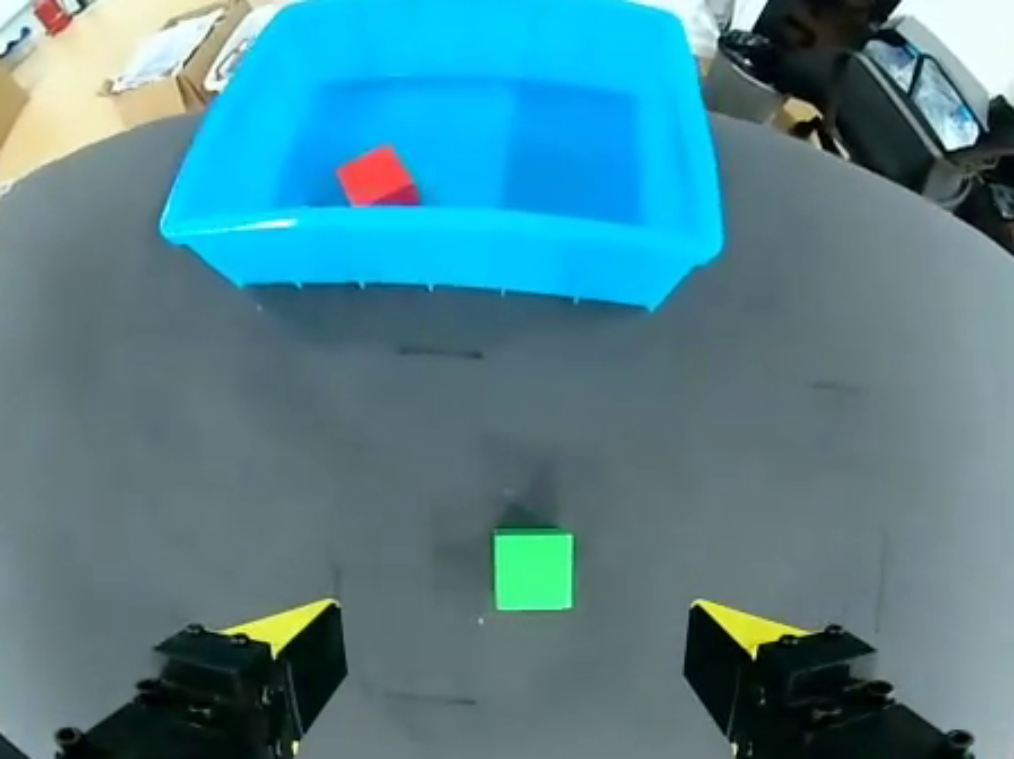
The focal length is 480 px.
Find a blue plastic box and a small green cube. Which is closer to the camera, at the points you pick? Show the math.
Blue plastic box: pixel (545, 118), depth ≈ 22.4 cm
Small green cube: pixel (529, 559), depth ≈ 17.3 cm
Comparison: 17.3 < 22.4
Closer: small green cube
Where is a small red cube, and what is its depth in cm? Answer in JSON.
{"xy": [373, 179], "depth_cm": 18.2}
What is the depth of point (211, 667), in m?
0.052
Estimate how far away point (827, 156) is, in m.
0.243
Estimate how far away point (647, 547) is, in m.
0.204
